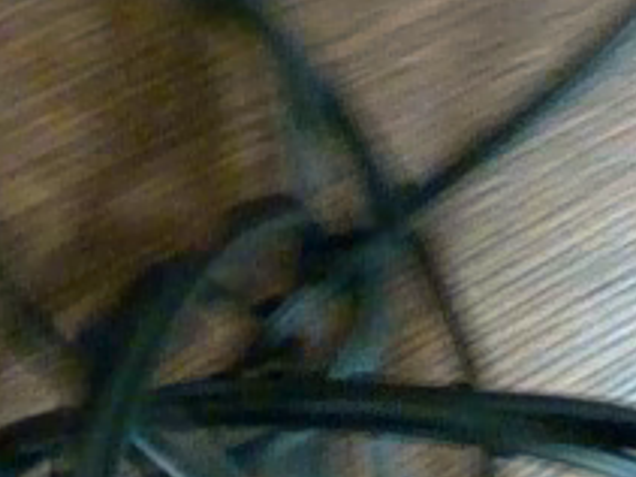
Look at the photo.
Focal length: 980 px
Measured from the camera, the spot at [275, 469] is 12.4 cm away.
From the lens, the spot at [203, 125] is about 11.9 cm away.
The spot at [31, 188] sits 11.7 cm from the camera.
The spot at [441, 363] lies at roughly 13.1 cm from the camera.
